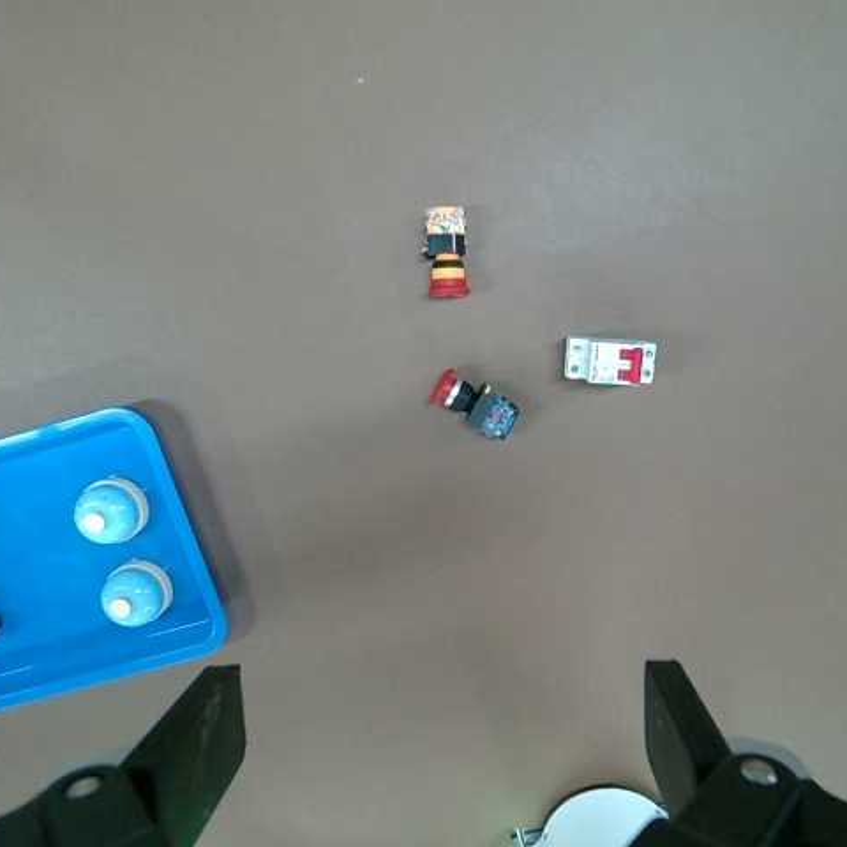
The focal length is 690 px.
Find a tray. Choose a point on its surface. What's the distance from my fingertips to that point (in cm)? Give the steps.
Where the fingertips would meet: at (444, 674), depth ≈ 16.4 cm
Tray: at (29, 569), depth ≈ 69.8 cm
Ahead = object depth - fingertip depth = 69.8 - 16.4 = 53.4 cm
Right of the fingertips ≈ -46.4 cm
Down from the fingertips ≈ 8.8 cm
Total distance = √(ahead² + right² + down²) = √(53.4² + (-46.4)² + 8.8²) = 71.3 cm
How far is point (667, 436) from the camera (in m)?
0.662
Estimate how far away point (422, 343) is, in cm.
64.8
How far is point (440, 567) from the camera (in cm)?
69.3
